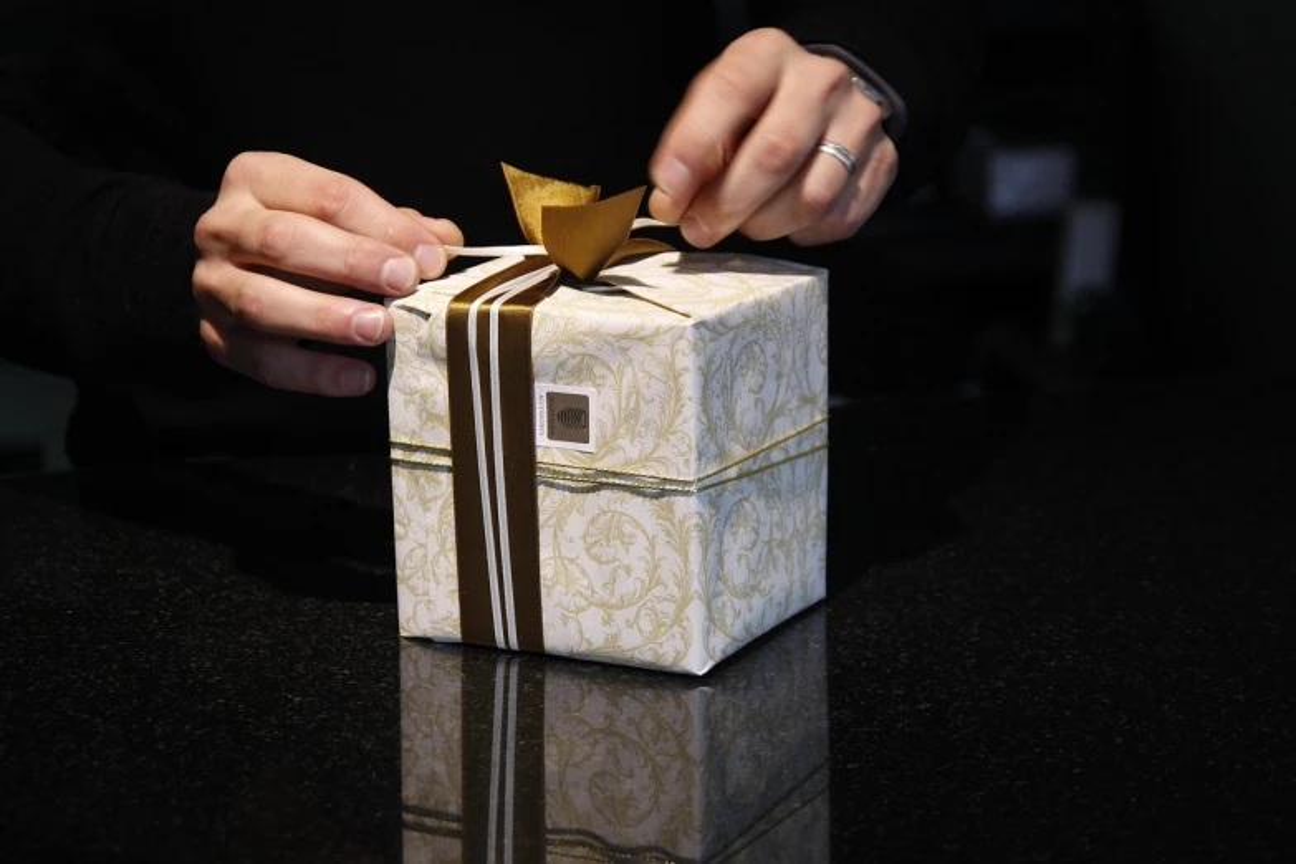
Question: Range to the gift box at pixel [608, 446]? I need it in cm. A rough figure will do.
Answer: 93

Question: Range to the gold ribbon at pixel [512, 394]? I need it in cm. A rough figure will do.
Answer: 94

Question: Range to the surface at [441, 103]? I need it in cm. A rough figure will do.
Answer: 128

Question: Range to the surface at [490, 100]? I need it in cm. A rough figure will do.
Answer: 129

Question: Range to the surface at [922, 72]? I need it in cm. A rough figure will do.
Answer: 114

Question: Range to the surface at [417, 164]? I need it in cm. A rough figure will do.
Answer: 128

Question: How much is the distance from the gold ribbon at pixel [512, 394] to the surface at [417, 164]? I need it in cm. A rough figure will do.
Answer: 37

